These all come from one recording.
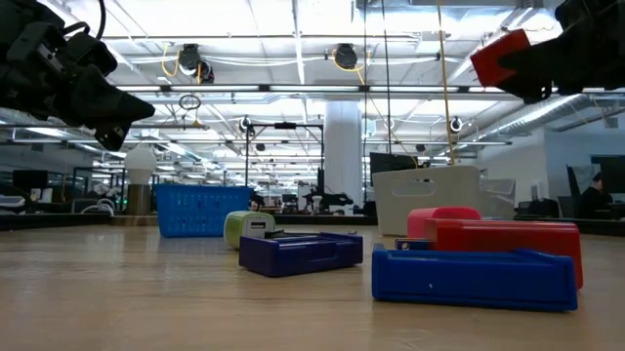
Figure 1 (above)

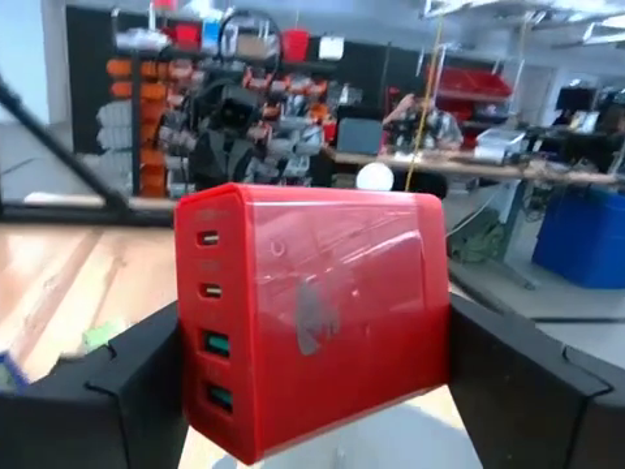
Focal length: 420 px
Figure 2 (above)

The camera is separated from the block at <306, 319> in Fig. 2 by 0.08 m.
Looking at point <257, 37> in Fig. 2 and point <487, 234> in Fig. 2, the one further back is point <487, 234> in Fig. 2.
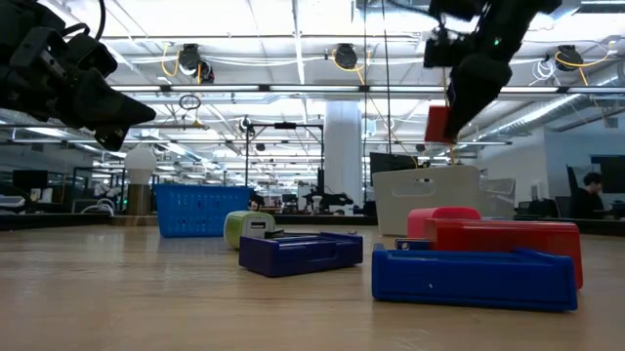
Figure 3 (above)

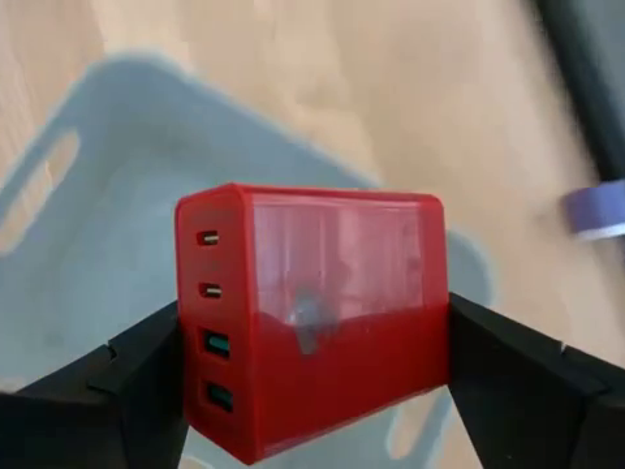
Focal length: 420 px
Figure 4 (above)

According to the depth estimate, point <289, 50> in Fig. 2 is 2.10 m from the camera.
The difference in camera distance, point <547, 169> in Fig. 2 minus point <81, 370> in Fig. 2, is 2.63 m.
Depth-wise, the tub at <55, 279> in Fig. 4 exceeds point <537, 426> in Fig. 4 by 0.14 m.
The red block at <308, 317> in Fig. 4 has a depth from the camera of 0.08 m.
